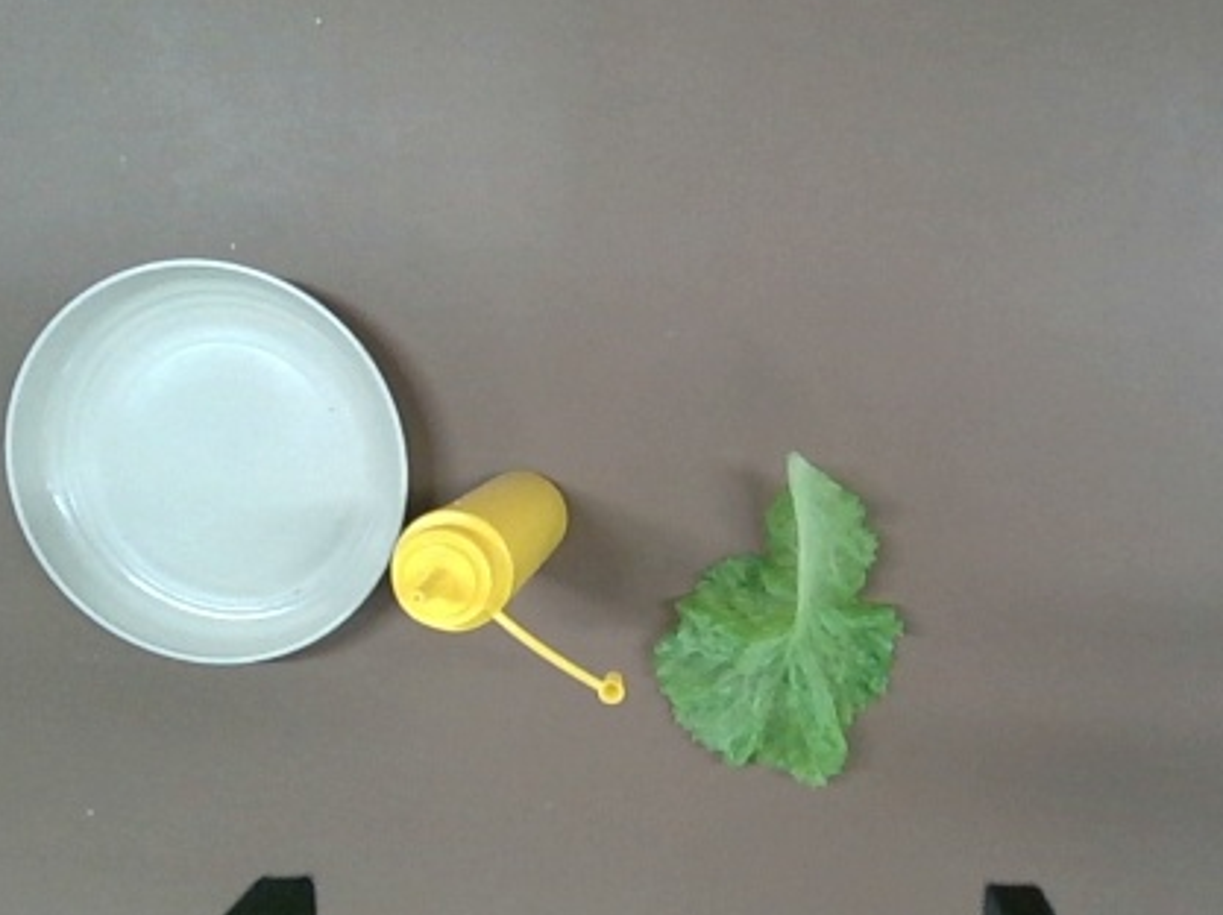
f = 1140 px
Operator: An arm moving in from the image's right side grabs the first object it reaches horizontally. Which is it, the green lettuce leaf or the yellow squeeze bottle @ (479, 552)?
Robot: The green lettuce leaf.
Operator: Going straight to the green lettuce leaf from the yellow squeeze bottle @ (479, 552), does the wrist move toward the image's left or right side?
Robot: Right.
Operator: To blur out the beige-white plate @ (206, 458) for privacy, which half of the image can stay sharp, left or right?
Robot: Right.
